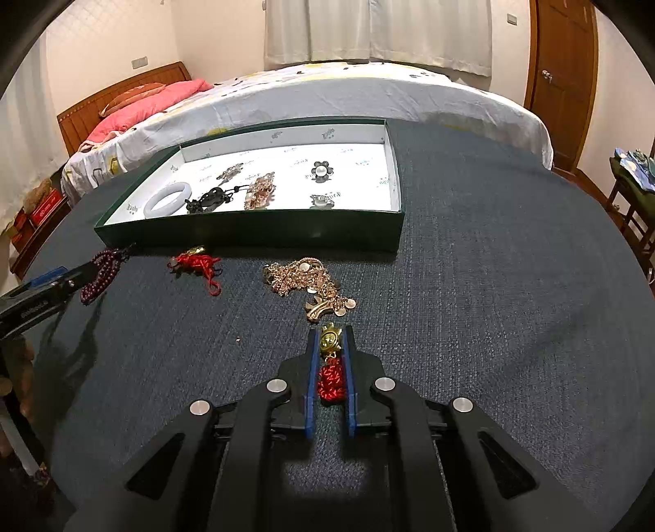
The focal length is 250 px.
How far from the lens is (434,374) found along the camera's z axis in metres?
0.115

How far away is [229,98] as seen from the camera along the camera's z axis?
48.8cm

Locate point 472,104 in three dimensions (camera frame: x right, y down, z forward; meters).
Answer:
(0.307, -0.368, 0.387)

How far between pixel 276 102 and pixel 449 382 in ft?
2.020

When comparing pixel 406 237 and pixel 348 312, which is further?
pixel 406 237

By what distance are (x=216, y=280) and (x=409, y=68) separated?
1.631m

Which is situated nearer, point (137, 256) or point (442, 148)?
point (137, 256)

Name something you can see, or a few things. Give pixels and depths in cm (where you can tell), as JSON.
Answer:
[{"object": "green tray", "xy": [254, 229], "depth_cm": 16.9}, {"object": "rose-gold chain necklace", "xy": [311, 282]}, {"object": "round cloth-covered table", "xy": [491, 327], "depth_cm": 12.7}, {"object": "red knotted cord", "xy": [331, 360]}, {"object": "chair", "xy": [634, 197]}]

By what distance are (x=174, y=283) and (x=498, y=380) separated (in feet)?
0.758

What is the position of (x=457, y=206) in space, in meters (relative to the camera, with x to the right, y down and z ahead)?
(0.117, -0.063, 0.205)

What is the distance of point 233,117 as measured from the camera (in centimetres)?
51.0

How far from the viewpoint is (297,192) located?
0.759 feet

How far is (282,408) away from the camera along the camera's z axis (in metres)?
0.070

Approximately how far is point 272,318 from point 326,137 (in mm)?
264

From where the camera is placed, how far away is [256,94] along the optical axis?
0.473 metres

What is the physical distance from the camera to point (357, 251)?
0.175 meters

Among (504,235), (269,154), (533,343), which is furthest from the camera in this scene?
(269,154)

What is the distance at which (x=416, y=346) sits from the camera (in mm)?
127
